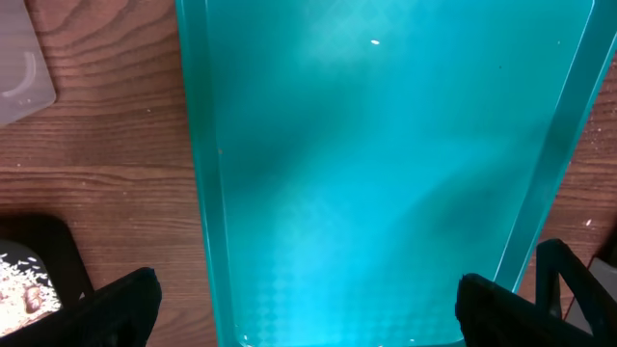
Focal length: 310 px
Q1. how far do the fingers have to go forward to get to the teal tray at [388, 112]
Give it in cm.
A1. 16.9

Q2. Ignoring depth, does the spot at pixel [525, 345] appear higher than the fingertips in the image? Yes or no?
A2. No

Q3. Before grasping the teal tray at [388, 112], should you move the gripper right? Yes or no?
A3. Yes

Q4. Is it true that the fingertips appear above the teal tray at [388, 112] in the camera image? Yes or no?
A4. No

